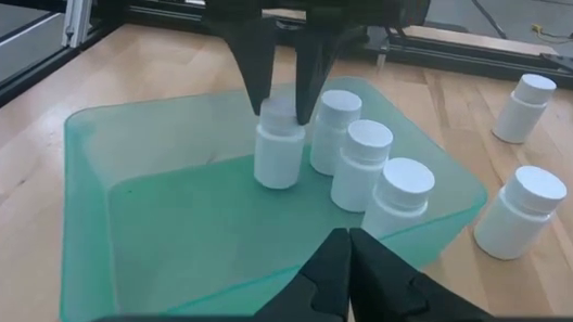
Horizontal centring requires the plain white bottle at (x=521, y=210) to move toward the left.
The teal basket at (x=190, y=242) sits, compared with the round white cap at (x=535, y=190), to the left in the photo.
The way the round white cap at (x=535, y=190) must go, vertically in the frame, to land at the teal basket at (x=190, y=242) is down.
